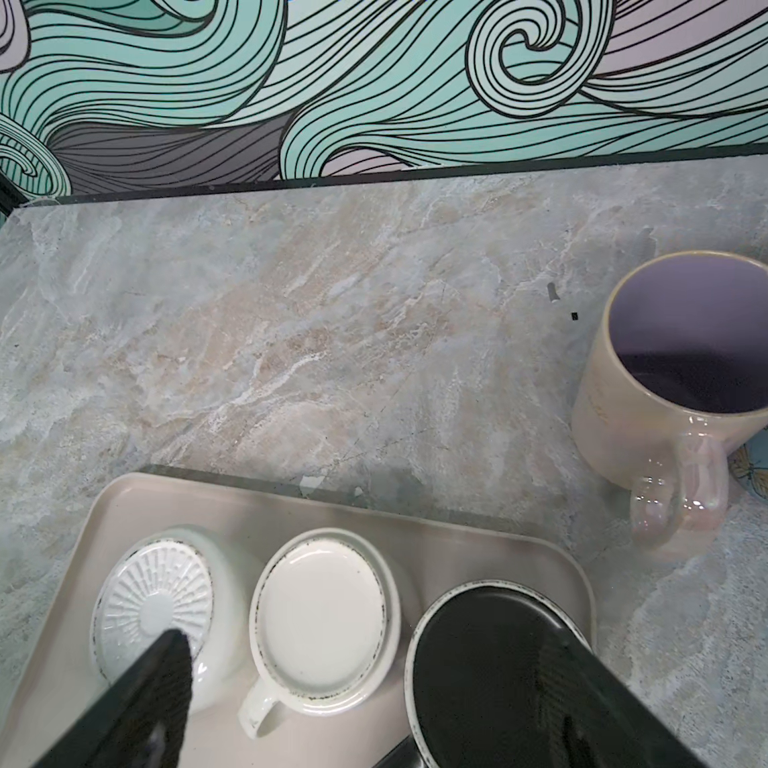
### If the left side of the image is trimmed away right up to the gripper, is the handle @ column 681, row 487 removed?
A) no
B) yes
A

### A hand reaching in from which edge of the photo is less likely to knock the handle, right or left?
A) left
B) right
A

